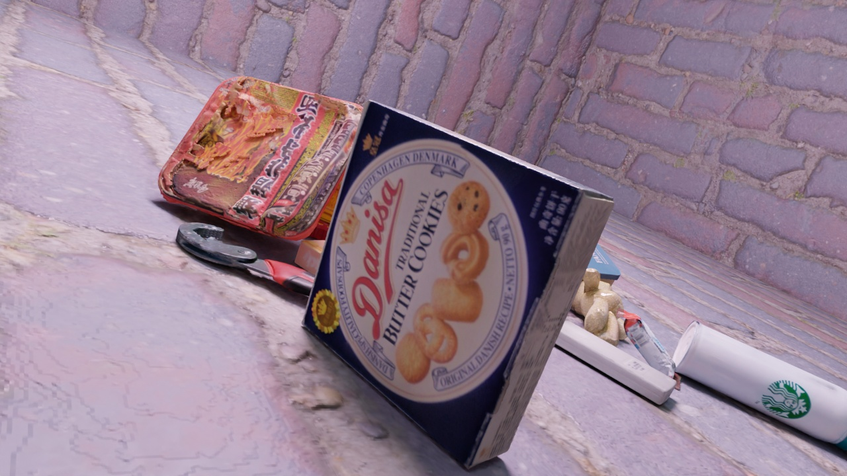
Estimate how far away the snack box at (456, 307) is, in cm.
40.6
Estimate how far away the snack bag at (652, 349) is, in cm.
69.6
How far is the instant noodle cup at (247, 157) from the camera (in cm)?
62.8
